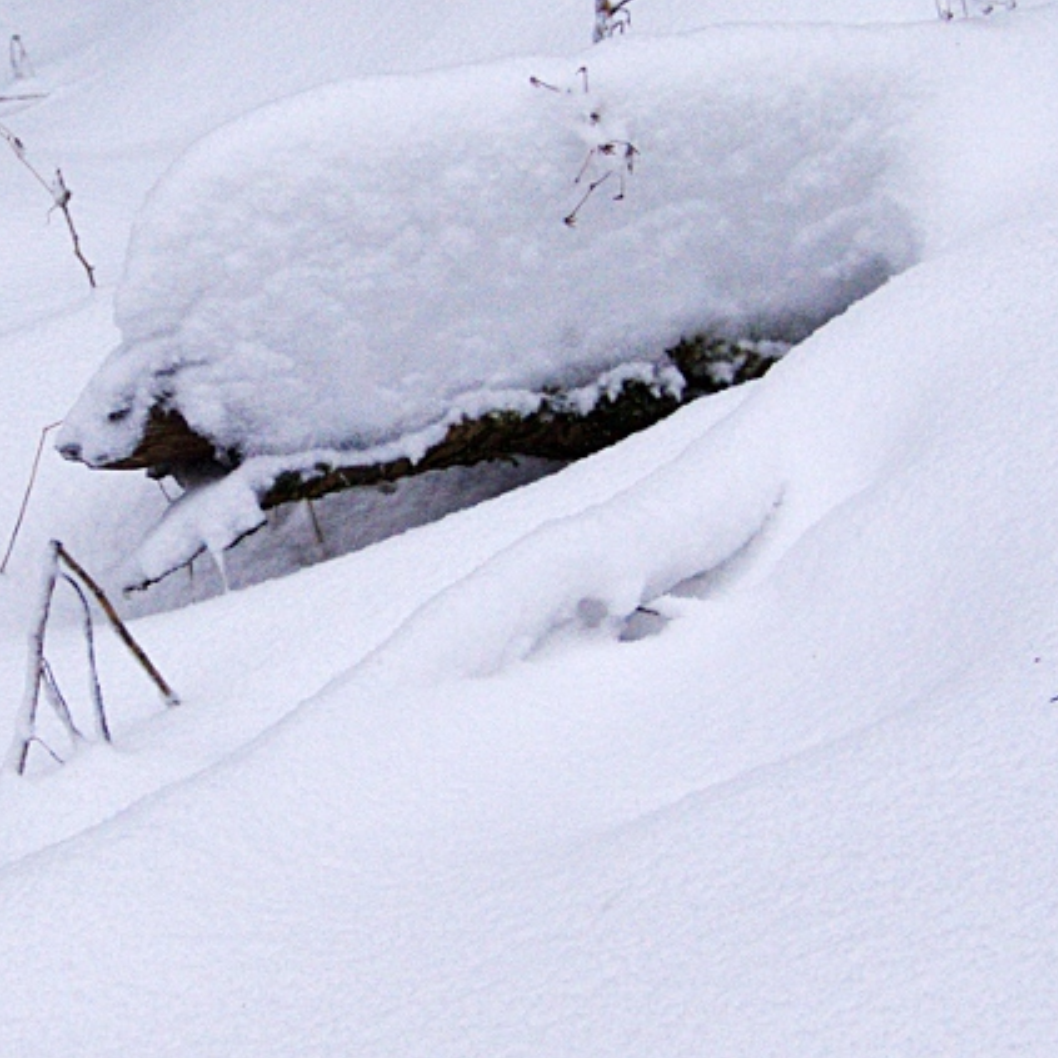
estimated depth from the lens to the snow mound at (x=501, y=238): 2.8 metres.
